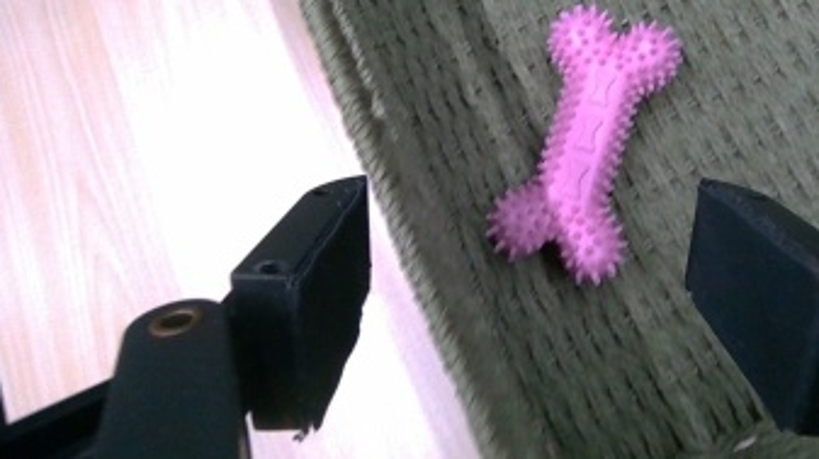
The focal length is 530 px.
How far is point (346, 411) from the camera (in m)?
0.244
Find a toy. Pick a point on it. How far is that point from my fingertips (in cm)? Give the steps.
Where the fingertips would meet: at (519, 212), depth ≈ 11.2 cm
Toy: at (586, 156), depth ≈ 22.0 cm
Forward = object depth - fingertip depth = 22.0 - 11.2 = 10.8 cm
Right of the fingertips ≈ 3.7 cm
Down from the fingertips ≈ -1.5 cm
Straight-line distance = sqrt(forward^2 + right^2 + down^2) = sqrt(10.8^2 + 3.7^2 + (-1.5)^2) = 11.5 cm
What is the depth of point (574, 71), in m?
0.230
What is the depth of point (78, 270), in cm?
27.5
